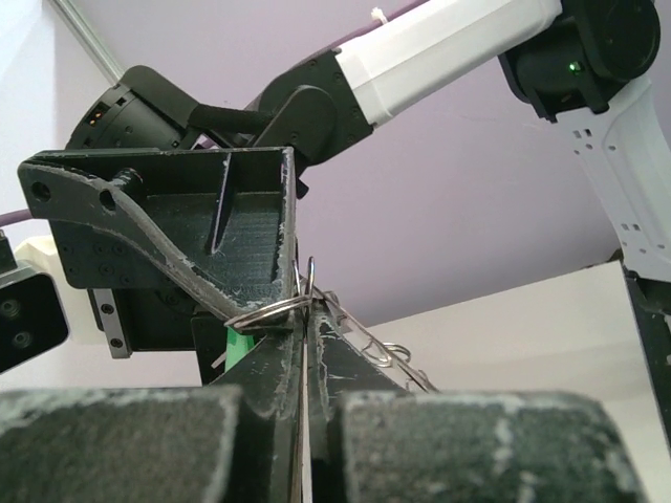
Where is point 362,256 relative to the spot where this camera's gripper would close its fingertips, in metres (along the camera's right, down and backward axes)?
(0.066, -0.008, -0.828)

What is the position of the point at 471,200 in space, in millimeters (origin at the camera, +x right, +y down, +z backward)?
(246, -92, -834)

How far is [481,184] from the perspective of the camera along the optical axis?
81.2cm

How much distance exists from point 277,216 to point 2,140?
83.9cm

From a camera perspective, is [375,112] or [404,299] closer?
[375,112]

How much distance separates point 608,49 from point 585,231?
0.534 m

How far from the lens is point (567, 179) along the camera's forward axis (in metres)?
0.760

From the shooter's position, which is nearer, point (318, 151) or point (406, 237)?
point (318, 151)

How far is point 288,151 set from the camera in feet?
0.545

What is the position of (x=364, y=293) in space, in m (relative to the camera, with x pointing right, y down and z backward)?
(0.064, 0.097, -1.031)

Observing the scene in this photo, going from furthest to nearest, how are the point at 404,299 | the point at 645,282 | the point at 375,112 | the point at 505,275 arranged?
the point at 404,299 > the point at 505,275 > the point at 645,282 > the point at 375,112

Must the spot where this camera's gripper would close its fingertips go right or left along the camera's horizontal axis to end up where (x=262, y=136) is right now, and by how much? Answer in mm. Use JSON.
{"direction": "left", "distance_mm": 32}

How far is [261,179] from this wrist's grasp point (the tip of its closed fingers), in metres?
0.052

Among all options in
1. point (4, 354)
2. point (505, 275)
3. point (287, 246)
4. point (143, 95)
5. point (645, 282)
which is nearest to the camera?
point (287, 246)

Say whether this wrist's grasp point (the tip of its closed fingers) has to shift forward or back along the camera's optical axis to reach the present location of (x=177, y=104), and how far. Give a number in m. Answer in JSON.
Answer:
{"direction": "forward", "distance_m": 0.103}

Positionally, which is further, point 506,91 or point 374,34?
point 506,91

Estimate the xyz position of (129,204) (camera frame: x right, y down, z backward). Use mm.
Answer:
(-68, -15, -145)

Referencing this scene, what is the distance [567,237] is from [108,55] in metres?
0.963

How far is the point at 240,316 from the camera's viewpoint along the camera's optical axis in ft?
0.370

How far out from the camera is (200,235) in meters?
0.150

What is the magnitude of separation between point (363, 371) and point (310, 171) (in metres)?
0.849

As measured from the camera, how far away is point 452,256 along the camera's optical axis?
0.905 m

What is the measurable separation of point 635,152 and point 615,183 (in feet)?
0.114

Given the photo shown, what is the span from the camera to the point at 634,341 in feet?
1.939

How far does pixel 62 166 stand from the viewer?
0.540ft

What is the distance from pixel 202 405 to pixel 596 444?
0.029 m

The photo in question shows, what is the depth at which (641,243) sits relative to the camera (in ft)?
1.424
